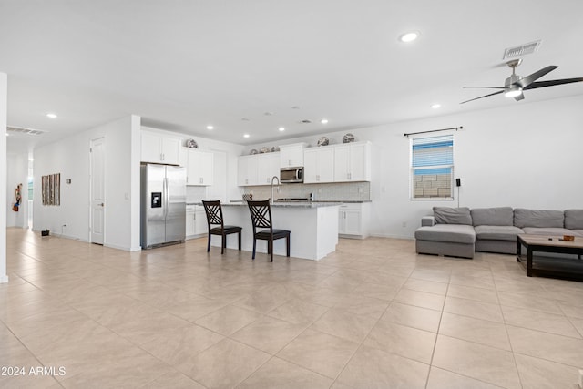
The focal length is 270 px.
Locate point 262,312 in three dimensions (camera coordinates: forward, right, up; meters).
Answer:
(2.38, -0.26, -1.05)

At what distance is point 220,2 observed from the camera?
2234mm

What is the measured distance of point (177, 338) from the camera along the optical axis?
1940mm

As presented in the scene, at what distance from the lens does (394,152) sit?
21.0 ft

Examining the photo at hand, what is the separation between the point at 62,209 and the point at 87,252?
3302 millimetres

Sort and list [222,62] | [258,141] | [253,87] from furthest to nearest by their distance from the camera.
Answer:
[258,141] → [253,87] → [222,62]

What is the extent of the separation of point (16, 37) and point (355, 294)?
430cm

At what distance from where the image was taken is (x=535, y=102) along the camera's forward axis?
5.04 m

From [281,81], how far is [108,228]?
475cm

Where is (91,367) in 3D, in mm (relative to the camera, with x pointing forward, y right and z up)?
(1610, -1207, -1045)

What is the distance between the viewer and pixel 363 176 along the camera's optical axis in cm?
635

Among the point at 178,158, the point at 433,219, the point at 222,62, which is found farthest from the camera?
the point at 178,158

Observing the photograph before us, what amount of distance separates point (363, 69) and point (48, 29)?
3401 mm

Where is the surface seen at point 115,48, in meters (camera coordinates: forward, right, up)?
(2.89, -1.91, 1.58)

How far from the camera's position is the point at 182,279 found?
334 centimetres

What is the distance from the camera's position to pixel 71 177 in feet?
22.6

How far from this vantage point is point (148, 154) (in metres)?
5.64

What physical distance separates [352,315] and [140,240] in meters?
4.77

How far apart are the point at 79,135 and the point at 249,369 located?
7.52m

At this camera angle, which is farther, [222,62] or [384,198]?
[384,198]

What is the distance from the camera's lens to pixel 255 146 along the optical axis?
28.1 ft

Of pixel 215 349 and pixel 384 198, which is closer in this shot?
pixel 215 349

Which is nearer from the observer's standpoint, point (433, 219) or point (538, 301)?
point (538, 301)
